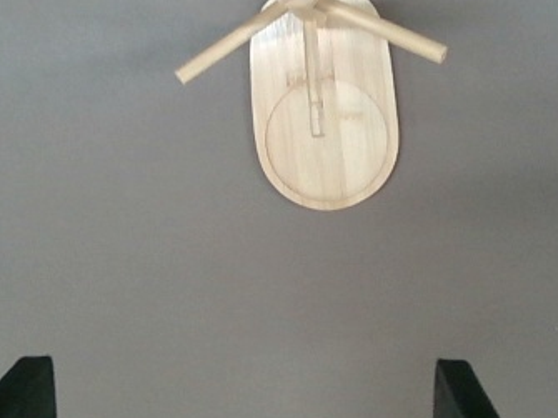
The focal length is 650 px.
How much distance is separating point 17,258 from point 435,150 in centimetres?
44.6

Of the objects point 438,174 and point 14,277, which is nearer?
point 438,174

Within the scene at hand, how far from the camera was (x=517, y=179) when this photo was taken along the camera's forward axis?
62.3 centimetres

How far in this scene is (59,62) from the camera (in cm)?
63.3

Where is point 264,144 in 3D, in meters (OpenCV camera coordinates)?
(-0.014, -0.064, 0.627)

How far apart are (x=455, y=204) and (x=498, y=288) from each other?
9.8cm

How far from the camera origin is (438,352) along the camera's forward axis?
26.50 inches

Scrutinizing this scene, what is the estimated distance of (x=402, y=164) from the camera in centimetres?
62.9

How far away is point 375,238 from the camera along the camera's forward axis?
0.649 metres

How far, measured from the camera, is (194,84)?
62.8 centimetres

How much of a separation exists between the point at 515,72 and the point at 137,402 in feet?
1.701

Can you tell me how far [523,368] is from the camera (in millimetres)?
670

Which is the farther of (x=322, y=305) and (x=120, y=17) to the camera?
(x=322, y=305)

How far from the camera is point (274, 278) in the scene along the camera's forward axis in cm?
66.9

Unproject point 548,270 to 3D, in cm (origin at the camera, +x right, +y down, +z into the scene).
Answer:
(26.7, 6.0, 64.2)

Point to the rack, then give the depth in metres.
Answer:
[322, 124], 0.609 metres

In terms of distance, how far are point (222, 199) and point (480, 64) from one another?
0.930ft

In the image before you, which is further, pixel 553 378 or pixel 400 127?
pixel 553 378
